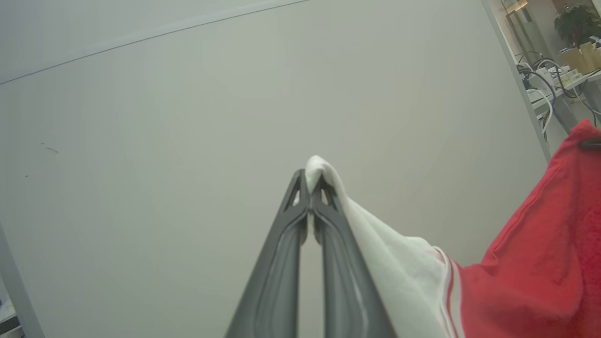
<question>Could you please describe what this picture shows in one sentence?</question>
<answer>A gripper's two dark jaws pinch the tip of a red and white piece of fabric in front of a plain pale panel, with some cables and clutter visible at the upper right.</answer>
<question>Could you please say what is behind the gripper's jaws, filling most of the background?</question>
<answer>A plain pale grey panel</answer>
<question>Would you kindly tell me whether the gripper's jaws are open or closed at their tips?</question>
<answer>The jaws are closed together at their tips.</answer>
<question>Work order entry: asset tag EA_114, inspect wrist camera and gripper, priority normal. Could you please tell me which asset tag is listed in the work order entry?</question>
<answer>EA_114</answer>
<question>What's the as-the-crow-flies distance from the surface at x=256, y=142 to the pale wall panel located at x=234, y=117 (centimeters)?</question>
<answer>The segment joining the surface at x=256, y=142 and the pale wall panel located at x=234, y=117 has a length of 6.7 centimeters.</answer>
